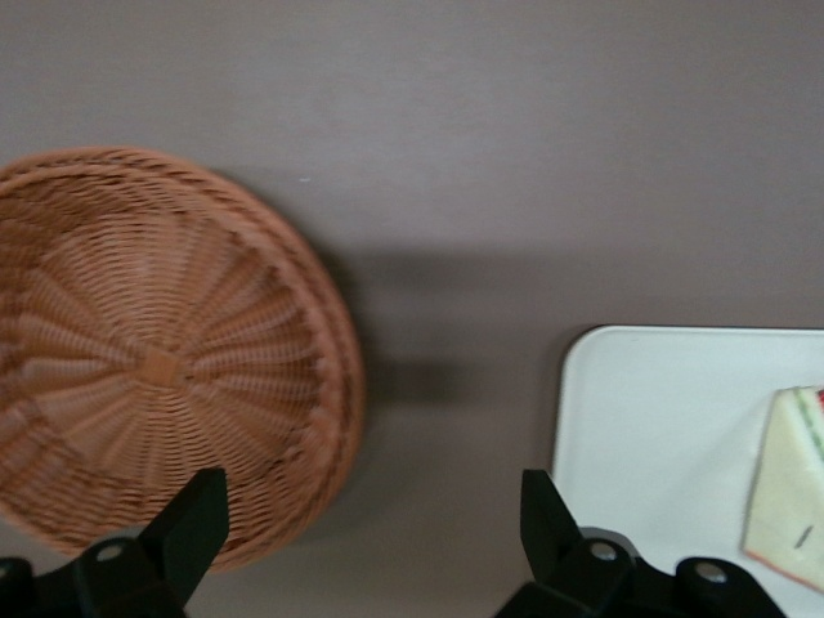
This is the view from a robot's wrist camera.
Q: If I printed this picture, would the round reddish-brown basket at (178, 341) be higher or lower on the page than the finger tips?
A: Higher
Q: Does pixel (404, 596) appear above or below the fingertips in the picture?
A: Below
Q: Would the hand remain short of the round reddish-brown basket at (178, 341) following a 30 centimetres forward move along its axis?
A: No
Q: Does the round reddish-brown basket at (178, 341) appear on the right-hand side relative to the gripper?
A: No
